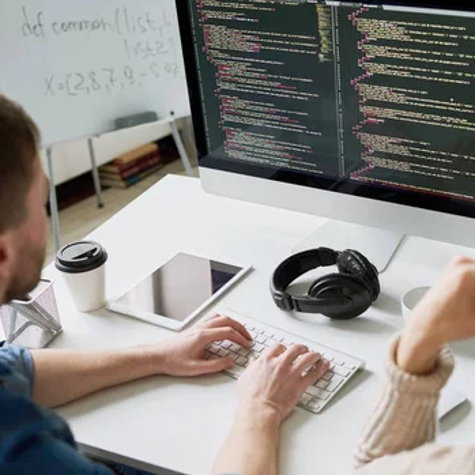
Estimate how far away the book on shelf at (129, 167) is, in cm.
347.7
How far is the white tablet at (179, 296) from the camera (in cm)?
138.7
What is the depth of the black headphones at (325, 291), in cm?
127.1
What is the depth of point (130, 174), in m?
3.479
